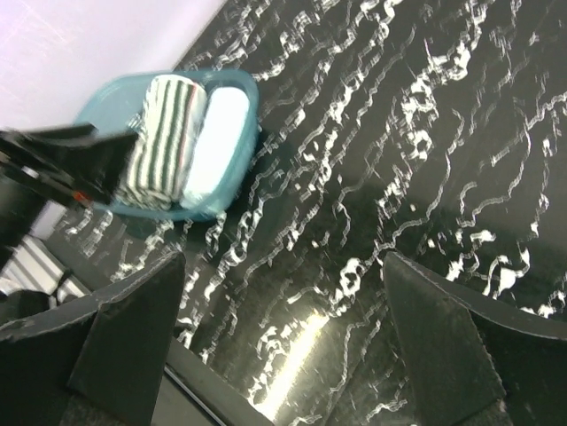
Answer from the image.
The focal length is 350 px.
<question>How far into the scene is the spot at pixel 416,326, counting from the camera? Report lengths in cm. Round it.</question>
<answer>The camera is 11 cm from the spot at pixel 416,326.</answer>
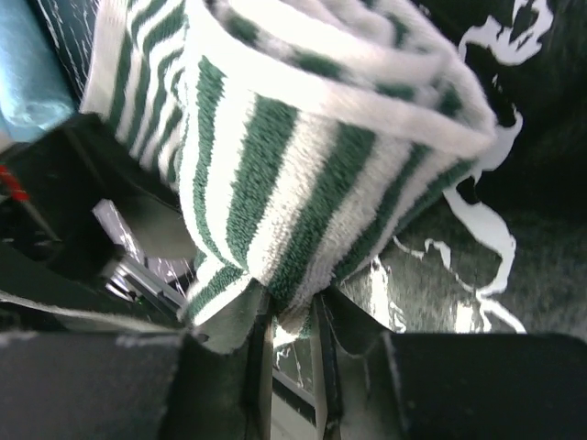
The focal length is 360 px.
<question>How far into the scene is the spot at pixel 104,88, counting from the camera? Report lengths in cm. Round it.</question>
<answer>The camera is 20 cm from the spot at pixel 104,88.</answer>
